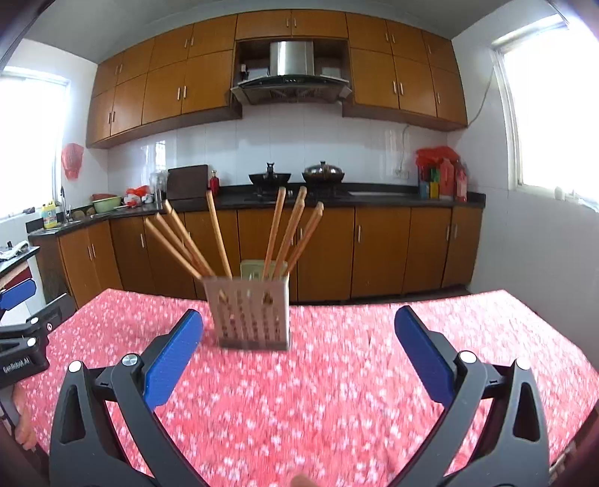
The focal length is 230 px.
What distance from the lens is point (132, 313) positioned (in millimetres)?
430

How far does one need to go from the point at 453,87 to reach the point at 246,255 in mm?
2282

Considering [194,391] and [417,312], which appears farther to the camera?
[417,312]

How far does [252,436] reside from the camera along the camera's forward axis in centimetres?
20.2

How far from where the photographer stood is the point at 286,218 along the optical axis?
1.452 metres

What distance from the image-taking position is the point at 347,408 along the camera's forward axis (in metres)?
0.246

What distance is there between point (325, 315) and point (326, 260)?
1079 mm

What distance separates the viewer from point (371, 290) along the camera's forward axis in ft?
5.321

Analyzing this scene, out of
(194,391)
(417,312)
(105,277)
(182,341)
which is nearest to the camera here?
(182,341)

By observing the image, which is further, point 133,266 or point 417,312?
point 133,266

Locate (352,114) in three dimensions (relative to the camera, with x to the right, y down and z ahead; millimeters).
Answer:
(458, -1105, 1730)

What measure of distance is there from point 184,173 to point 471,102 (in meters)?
2.666

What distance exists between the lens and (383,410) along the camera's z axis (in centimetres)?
23.3

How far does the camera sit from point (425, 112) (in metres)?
1.449

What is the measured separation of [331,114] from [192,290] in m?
1.841

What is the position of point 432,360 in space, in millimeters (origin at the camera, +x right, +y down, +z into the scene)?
(50, 43, 67)

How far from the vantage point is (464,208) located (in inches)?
57.02

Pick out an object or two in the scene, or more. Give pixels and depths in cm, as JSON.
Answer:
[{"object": "holder", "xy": [251, 311], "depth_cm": 34.3}]
